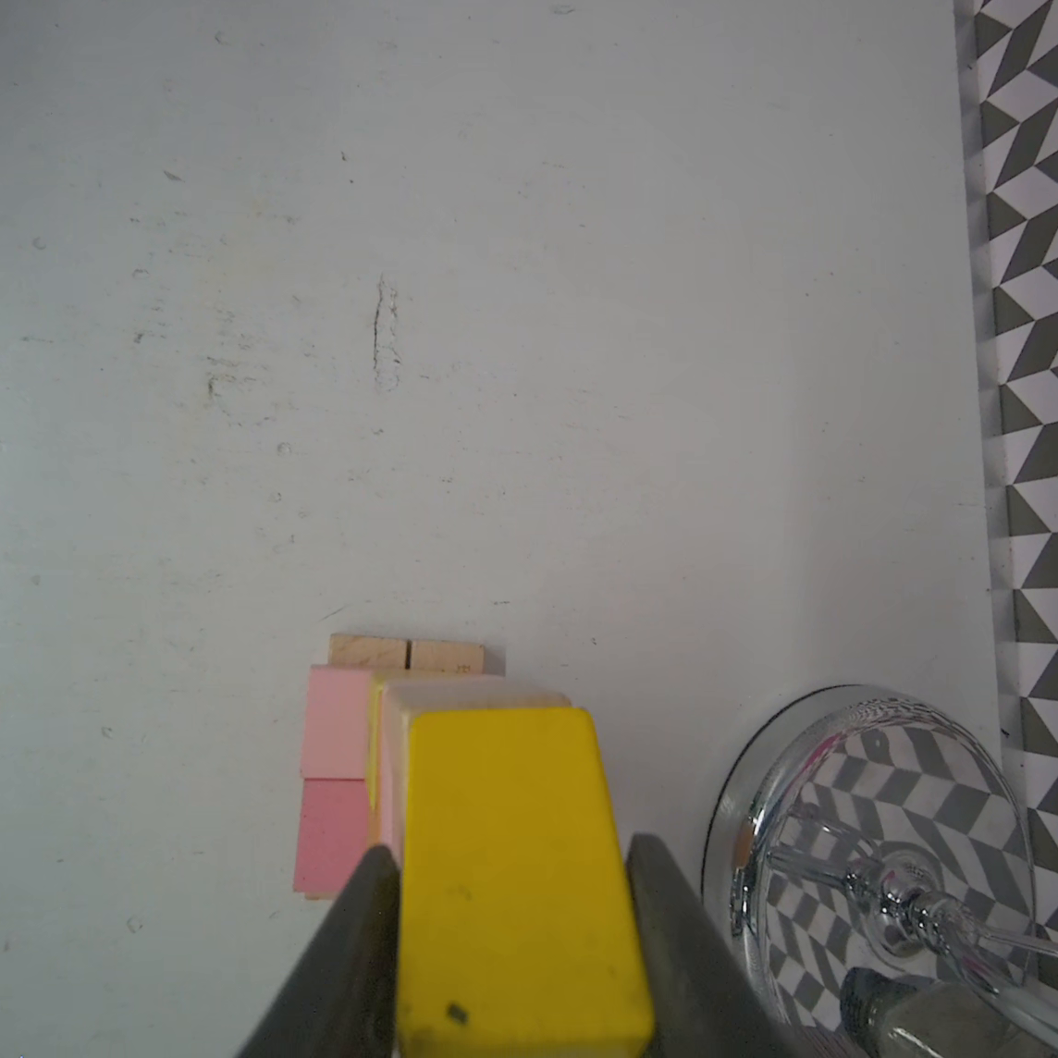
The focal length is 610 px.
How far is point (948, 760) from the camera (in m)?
0.256
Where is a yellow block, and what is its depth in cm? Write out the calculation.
Position in the image: (517, 932)
Endpoints: (402, 882), (626, 882)
Apparent span = 626 - 402 = 224 px
Physical span: about 3.0 cm
Distance from the camera = focal length * physical span / apparent span = 610 * 3.0 / 224 = 8.2 cm
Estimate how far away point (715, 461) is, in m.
0.265
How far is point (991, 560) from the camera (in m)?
0.305
